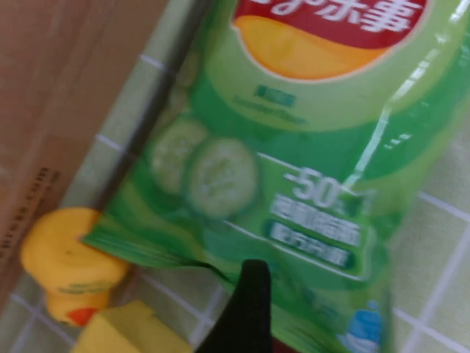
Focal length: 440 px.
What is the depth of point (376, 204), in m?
0.163
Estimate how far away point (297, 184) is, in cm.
16.7
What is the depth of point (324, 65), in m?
0.164
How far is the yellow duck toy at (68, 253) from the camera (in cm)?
20.6
